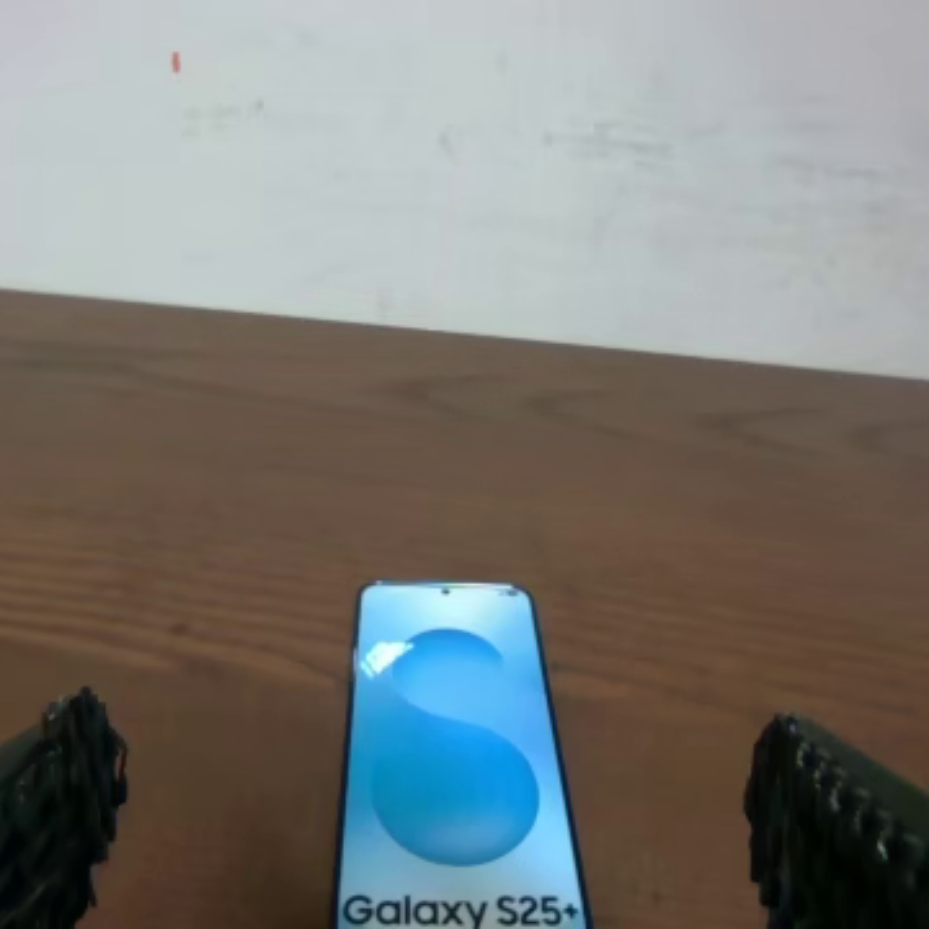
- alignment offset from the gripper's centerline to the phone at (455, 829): right by 1 centimeter, then down by 15 centimeters
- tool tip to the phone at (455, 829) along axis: 12 centimeters
